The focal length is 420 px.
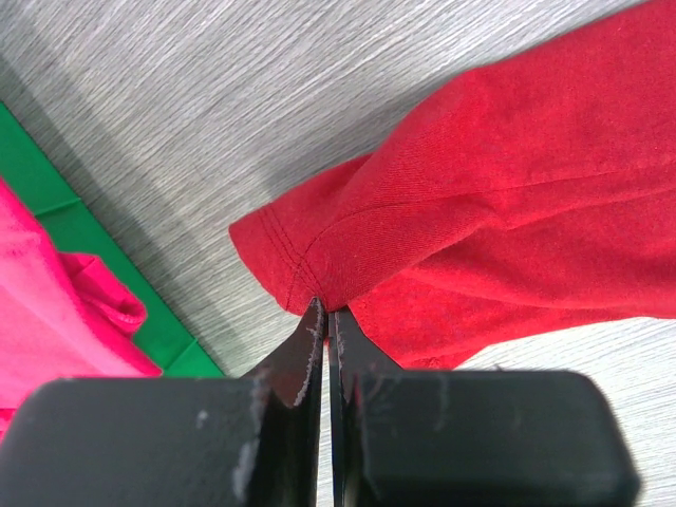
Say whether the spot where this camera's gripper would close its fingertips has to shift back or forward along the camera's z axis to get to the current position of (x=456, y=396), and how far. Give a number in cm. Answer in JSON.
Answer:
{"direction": "back", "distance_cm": 11.6}

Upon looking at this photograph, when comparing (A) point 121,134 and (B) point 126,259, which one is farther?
(B) point 126,259

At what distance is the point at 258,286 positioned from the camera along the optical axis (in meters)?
0.28

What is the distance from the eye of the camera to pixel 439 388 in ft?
0.11

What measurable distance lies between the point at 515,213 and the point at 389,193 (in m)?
0.07

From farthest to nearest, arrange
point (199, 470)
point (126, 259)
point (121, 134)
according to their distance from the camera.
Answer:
point (126, 259) → point (121, 134) → point (199, 470)

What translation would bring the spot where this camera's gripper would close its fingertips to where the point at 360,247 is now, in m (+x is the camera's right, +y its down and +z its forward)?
(0.012, -0.022, 0.023)

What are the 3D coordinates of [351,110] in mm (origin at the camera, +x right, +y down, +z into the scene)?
(7, -80, 228)

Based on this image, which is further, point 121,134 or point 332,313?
point 121,134

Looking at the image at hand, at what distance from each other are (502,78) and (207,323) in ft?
0.81

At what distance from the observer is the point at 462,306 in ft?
0.81

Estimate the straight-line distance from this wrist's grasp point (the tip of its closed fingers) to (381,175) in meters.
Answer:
0.07

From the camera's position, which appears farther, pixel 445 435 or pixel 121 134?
pixel 121 134

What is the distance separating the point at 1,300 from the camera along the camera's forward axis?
0.768 feet

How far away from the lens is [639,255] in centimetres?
21.2

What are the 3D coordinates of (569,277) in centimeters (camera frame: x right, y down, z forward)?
(12.2, 1.1, 21.9)

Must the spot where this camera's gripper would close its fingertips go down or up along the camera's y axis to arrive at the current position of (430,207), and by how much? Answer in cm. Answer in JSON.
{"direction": "up", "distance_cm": 4.0}

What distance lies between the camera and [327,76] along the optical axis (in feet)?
0.73

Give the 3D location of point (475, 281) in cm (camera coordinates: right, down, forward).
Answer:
(7.3, 1.4, 22.1)

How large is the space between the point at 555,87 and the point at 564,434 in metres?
0.20

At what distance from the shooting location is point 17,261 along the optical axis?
0.705 ft

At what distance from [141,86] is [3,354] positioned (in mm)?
186

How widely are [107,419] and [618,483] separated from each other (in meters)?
0.04

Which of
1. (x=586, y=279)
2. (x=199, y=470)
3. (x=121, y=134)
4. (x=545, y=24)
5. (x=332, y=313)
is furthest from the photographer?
(x=121, y=134)

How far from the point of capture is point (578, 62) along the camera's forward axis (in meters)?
0.19

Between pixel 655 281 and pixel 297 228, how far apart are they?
7.25 inches

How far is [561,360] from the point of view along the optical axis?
25.7 centimetres
